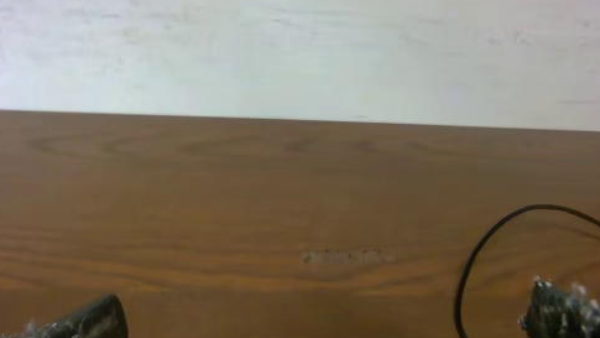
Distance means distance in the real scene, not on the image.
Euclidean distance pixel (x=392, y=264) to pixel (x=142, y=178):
287 millimetres
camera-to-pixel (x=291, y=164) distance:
494 millimetres
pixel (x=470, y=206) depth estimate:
430 millimetres
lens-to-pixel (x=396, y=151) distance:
531 millimetres
